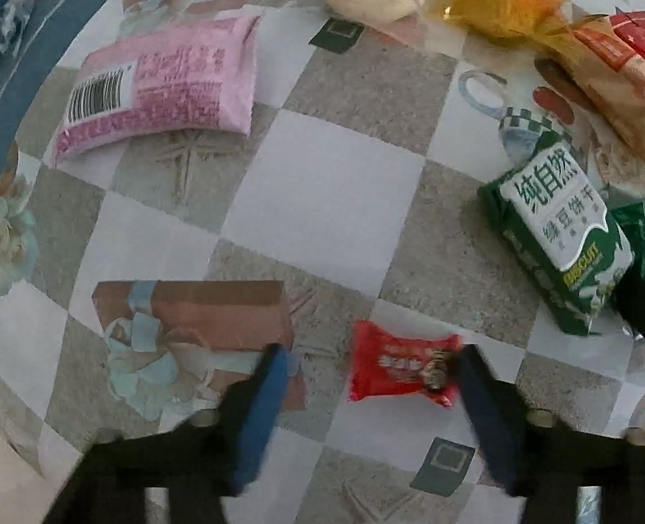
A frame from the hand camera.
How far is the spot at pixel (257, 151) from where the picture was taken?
5.5 in
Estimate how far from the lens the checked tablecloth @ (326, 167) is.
5.4 in
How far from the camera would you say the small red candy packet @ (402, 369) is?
4.5 in
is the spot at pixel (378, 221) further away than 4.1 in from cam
Yes
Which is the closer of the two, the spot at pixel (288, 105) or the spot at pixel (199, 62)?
The spot at pixel (199, 62)
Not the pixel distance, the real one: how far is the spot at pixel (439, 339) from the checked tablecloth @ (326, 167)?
3.2 in
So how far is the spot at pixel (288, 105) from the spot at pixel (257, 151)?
1.0 in
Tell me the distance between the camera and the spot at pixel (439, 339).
4.9 in
